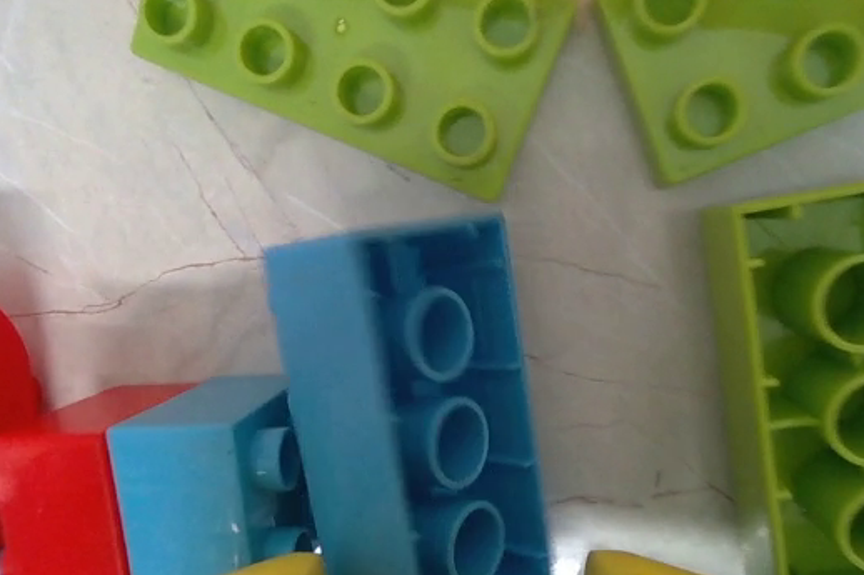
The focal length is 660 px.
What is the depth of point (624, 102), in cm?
10.4
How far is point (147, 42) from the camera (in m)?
0.103
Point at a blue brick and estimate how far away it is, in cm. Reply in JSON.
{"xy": [396, 319], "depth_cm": 8.4}
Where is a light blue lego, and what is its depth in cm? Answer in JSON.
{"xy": [207, 465], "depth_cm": 8.9}
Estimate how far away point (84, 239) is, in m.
0.121
